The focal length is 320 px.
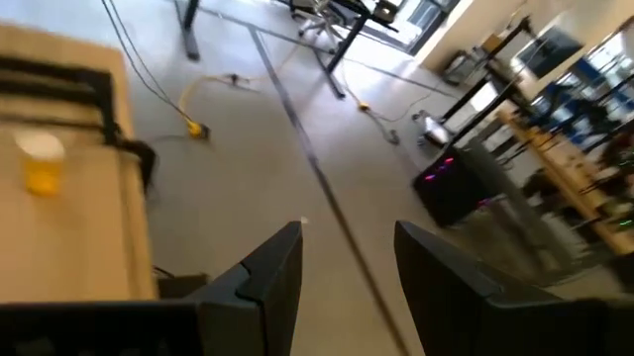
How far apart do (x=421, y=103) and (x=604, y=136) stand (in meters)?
1.958

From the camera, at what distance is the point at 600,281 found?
354.0cm

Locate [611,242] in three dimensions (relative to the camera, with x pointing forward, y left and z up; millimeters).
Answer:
(2080, -1888, -424)

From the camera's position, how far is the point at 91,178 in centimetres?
32.4

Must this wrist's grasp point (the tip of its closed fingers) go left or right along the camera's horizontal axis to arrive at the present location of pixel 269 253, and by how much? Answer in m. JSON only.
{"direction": "left", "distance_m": 0.024}

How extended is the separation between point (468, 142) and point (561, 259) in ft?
4.377

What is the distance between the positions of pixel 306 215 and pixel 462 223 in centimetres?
151.3

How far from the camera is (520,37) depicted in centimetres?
282.2

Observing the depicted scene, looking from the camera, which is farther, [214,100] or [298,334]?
[214,100]

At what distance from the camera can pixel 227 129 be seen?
196.5 centimetres

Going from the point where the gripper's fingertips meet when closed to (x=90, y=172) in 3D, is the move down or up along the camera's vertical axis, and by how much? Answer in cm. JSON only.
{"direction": "up", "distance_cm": 2.4}

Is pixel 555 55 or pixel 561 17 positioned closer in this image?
pixel 555 55

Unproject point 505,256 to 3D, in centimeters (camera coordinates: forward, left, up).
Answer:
(275.9, -157.8, -68.0)

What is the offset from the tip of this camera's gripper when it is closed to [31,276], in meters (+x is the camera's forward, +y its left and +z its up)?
(0.143, 0.243, -0.060)

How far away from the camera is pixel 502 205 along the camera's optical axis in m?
2.745

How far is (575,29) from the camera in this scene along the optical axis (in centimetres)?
403.7

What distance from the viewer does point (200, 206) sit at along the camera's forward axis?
154.1 cm

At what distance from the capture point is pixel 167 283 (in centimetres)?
77.5

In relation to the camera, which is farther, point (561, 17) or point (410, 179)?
point (561, 17)

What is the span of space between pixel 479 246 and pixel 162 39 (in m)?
2.858

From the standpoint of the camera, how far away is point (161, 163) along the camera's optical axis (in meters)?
1.566

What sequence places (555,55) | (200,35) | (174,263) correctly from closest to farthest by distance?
(174,263) < (200,35) < (555,55)

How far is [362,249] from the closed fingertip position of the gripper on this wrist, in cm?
188.7

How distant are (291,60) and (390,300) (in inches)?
88.13

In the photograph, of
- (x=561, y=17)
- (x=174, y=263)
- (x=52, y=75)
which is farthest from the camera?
(x=561, y=17)

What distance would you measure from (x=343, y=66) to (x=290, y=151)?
1791mm

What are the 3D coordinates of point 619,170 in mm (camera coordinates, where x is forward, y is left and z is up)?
(2433, -2268, 59)
